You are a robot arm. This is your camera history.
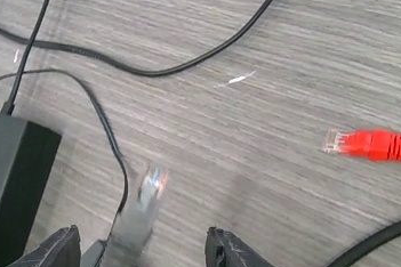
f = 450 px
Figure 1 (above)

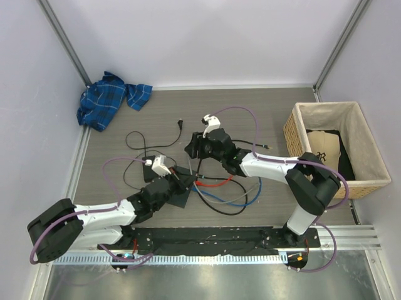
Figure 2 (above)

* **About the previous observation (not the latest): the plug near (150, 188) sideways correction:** right 0.2 cm
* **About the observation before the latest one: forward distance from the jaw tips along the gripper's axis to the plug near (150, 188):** 1.9 cm
